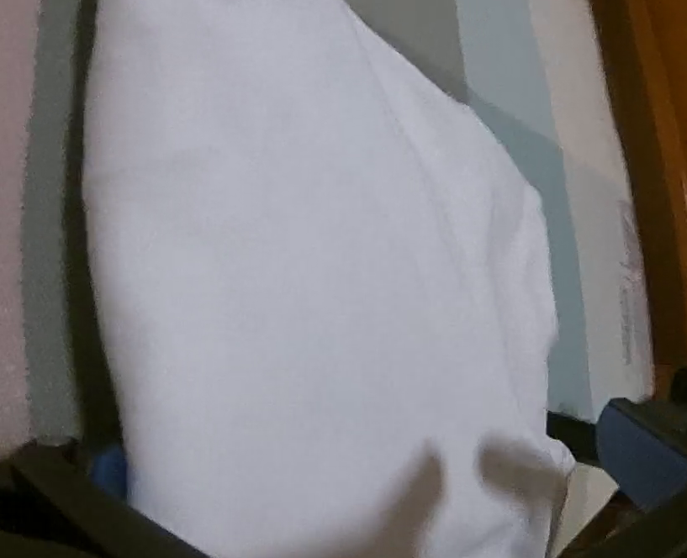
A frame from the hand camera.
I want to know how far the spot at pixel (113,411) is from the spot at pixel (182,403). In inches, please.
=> Roughly 0.9 in.
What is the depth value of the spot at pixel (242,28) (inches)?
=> Somewhere near 5.2 in.
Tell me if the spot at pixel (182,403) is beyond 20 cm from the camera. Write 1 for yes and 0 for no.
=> 0
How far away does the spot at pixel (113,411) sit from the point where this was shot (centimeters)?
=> Maybe 12.5 cm.
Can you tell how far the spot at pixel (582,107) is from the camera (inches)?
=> Around 22.4 in.
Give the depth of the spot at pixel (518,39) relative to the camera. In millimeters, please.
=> Roughly 418 mm.
